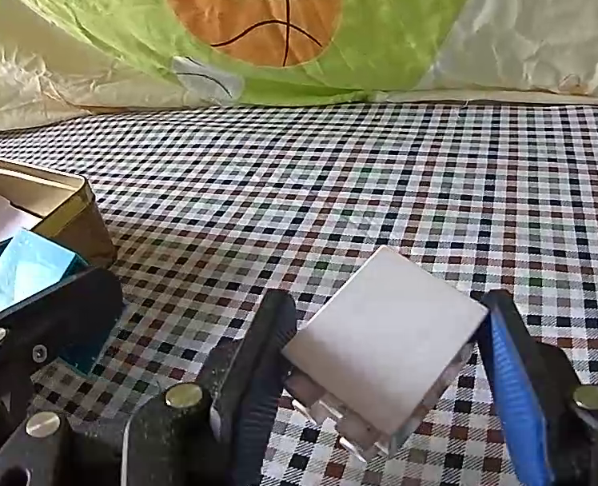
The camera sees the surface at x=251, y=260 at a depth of 27.3 centimeters.
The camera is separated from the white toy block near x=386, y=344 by 10.4 centimeters.
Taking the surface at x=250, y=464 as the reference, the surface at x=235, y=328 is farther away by 15.4 centimeters.
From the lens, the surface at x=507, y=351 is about 9.1 centimeters away.
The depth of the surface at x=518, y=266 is 22.6 centimeters.
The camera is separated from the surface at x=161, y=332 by 23.8 centimeters.
